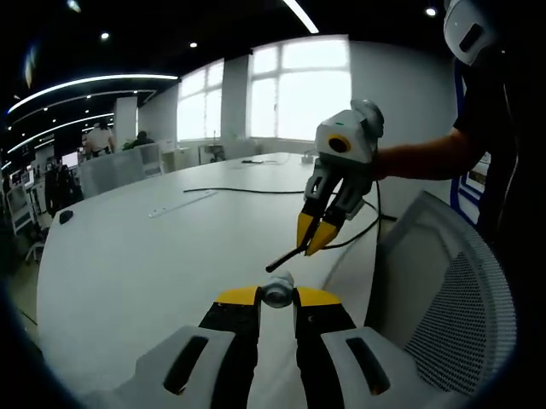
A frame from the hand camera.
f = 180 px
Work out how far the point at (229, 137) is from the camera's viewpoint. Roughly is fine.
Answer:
324cm
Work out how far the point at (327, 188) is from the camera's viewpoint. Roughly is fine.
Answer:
23cm
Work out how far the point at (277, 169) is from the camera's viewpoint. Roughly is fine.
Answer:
116cm
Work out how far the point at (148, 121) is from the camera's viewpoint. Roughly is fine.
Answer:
453cm
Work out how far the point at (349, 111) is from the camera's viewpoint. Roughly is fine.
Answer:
19cm
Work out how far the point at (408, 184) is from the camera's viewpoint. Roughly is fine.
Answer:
202cm
